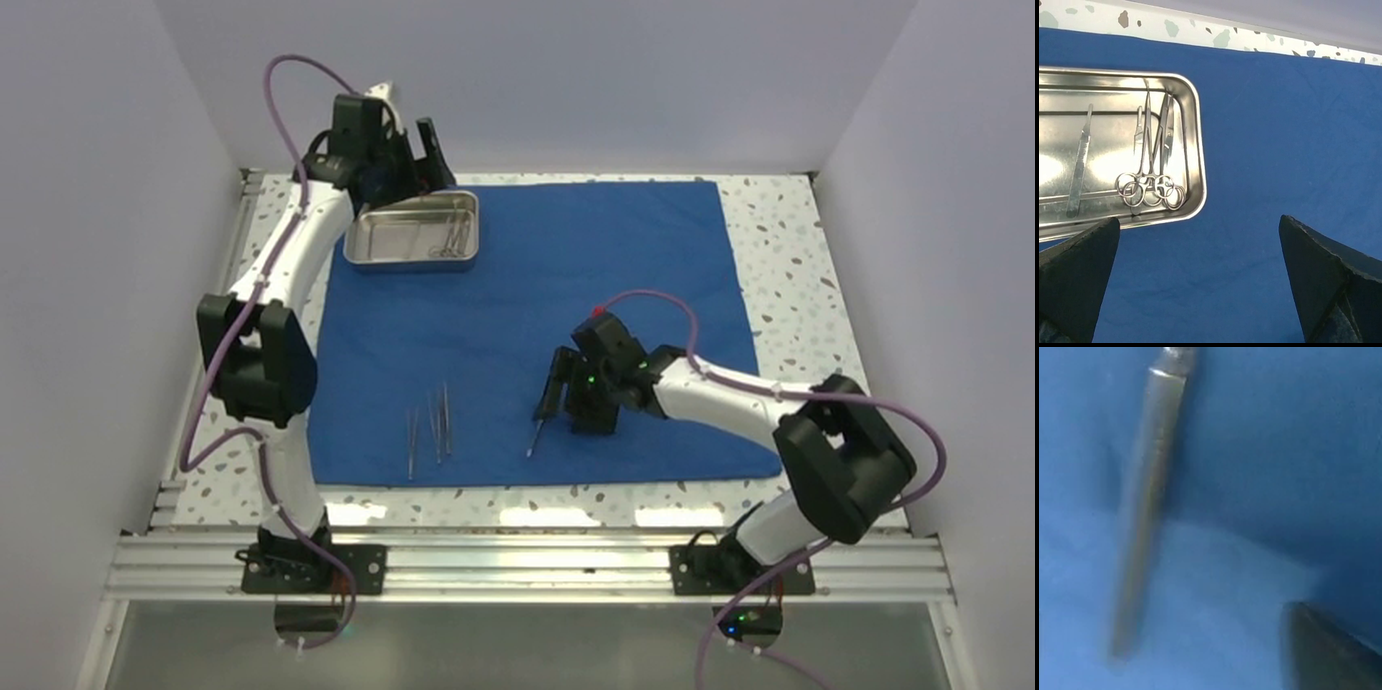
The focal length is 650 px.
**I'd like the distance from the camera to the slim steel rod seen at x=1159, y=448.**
~15.4 centimetres

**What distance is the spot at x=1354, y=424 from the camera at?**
~13.0 centimetres

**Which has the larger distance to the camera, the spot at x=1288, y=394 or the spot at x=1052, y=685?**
the spot at x=1052, y=685

